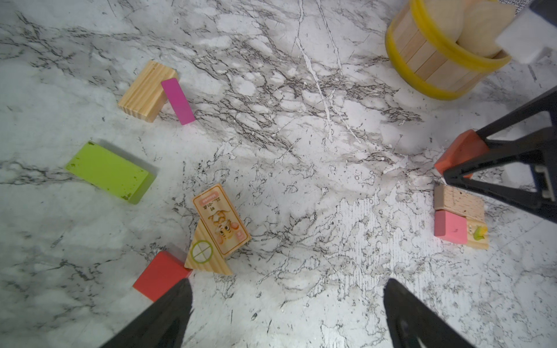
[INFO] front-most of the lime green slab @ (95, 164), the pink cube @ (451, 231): the lime green slab
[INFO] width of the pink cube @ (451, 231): 3.6 cm
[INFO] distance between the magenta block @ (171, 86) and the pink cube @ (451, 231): 33.8 cm
